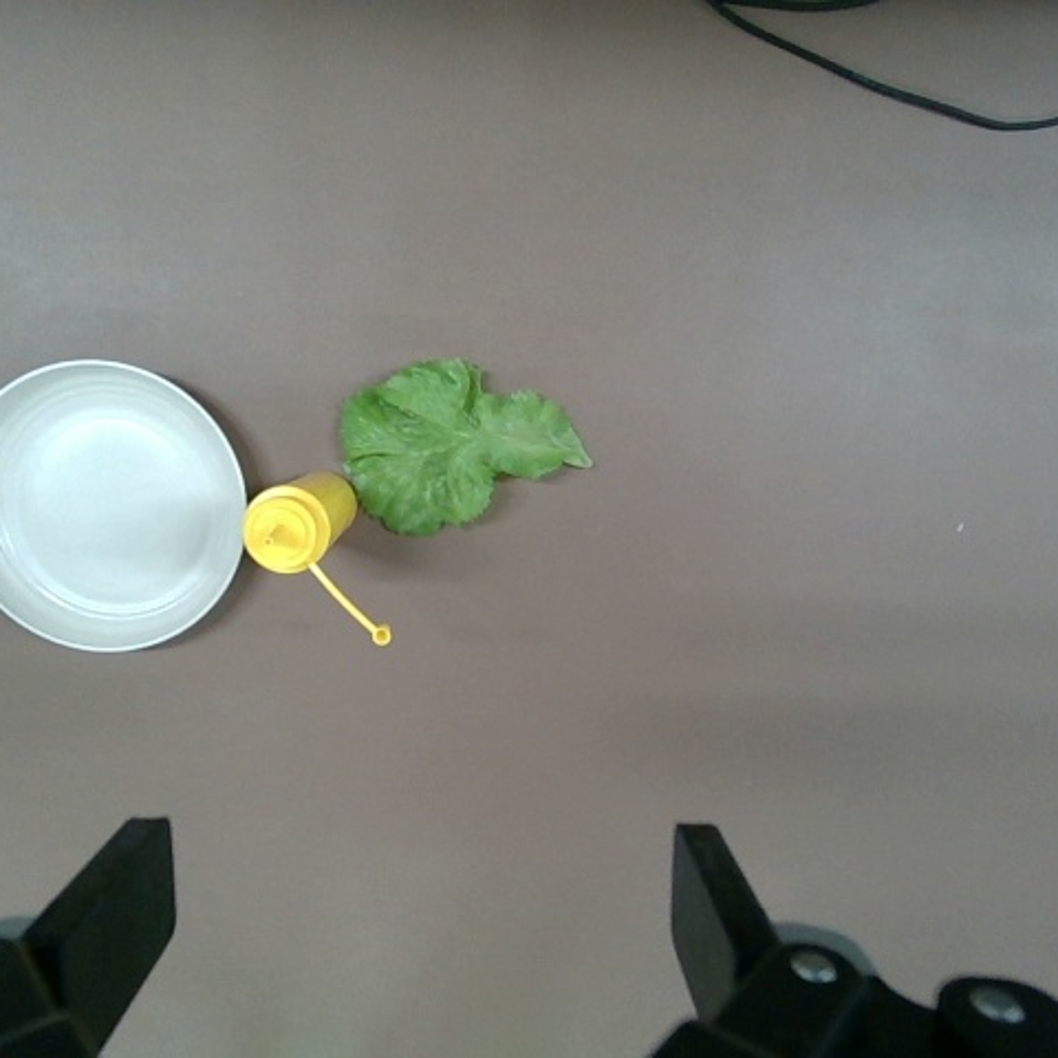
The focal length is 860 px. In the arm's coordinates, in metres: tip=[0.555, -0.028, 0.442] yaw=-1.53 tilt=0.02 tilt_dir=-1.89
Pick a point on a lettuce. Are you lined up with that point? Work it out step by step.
Lettuce: at (450, 441)
Spot straight below the gripper: (457, 540)
Gap right in the picture ≈ -0.003 m
Gap up in the picture ≈ 0.070 m
Picture right, in the arm's axes = (cos(yaw), sin(yaw)) = (cos(-1.53), sin(-1.53)) = (0.041, -0.999)
Picture up, in the arm's axes = (-sin(yaw), cos(yaw)) = (0.999, 0.041)
Move = gap right × picture right + gap up × picture up = -0.003 × (0.041, -0.999) + 0.070 × (0.999, 0.041) = (0.070, 0.006) m
New position = tip + move = (0.555, -0.028) + (0.070, 0.006) = (0.625, -0.022) m
Distance to move = √(0.070² + 0.006²) = 0.070 m
Lined up (within 0.02 m)? 0.070 ≥ 0.02, so no
